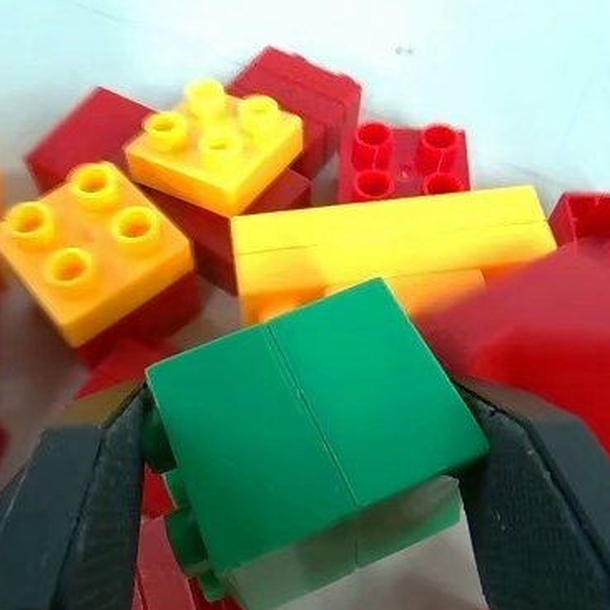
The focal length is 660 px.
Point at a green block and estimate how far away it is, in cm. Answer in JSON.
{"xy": [311, 423], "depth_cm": 8.9}
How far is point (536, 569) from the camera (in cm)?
7.3
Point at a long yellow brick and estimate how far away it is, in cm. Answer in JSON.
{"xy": [393, 250], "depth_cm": 13.2}
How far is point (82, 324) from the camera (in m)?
0.128
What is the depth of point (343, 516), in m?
0.083
